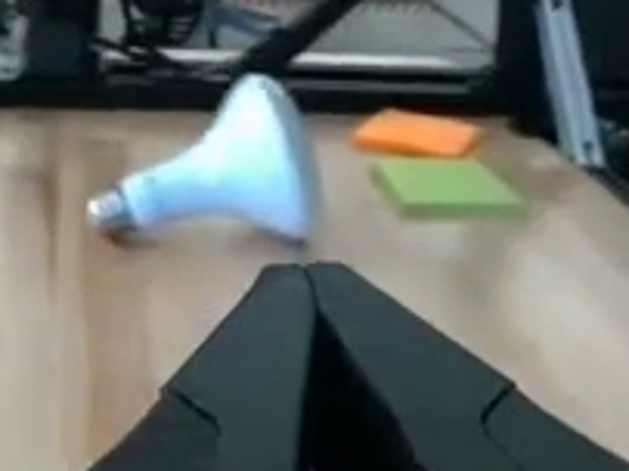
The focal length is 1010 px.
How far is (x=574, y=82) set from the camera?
73.7 centimetres

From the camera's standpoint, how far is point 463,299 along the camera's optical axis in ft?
1.710

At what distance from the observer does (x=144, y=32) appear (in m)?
0.766

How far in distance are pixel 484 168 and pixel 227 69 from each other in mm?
207

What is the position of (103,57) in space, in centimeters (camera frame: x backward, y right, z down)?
(-74.8, -16.2, -13.6)

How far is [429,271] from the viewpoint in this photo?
1.794 ft

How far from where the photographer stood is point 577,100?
73.3 cm

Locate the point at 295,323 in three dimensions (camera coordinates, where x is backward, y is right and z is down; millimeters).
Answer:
(-88, -2, 7)

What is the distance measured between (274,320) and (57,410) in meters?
0.334

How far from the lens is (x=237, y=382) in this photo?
0.250 feet

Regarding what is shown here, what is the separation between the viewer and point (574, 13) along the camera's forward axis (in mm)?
758

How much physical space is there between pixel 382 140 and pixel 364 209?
0.115 m

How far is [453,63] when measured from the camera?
83.4 cm

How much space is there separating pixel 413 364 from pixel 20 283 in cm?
43.4

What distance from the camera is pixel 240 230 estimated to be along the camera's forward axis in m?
0.567

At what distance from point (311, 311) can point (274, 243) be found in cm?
46.4

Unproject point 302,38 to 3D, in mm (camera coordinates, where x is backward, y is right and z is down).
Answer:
(-742, -10, -147)
